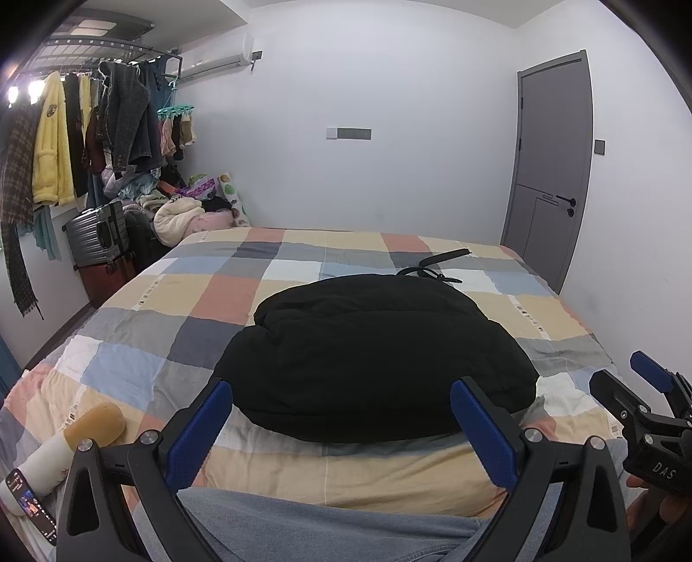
Please estimate how far the grey door at (x=554, y=173) lies from the surface at (x=169, y=354). Tell me briefly.
approx 2.145 m

What's the depth to the surface at (x=150, y=195)? Tell me briefly.
1.582 m.

How far is the surface at (x=160, y=172) located from the surface at (x=313, y=443)? Tell me briefly.
Somewhere around 2.232 m.

Point to the large black padded garment.
(x=376, y=359)

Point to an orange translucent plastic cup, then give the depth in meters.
I'd need a view that shows the orange translucent plastic cup, and this one doesn't.

At which pixel can you see the checked bed cover, and how far away, in meters?
(x=173, y=311), 0.599 m

